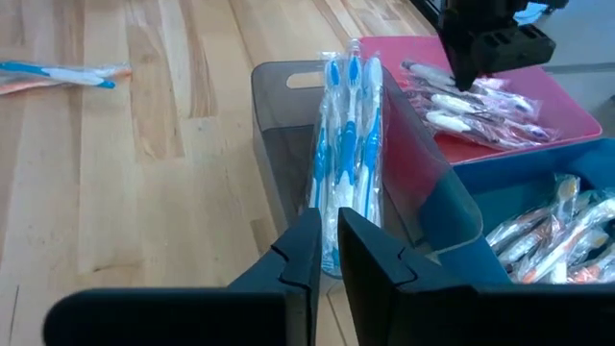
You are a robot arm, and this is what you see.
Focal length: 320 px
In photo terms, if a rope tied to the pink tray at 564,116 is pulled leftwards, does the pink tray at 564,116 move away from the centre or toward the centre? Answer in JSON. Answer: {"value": "toward the centre"}
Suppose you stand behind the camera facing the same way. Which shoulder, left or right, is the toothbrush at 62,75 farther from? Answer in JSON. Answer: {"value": "right"}
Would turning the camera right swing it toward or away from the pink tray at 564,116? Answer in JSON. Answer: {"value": "toward"}
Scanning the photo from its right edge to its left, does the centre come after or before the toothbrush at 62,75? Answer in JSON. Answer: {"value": "before"}
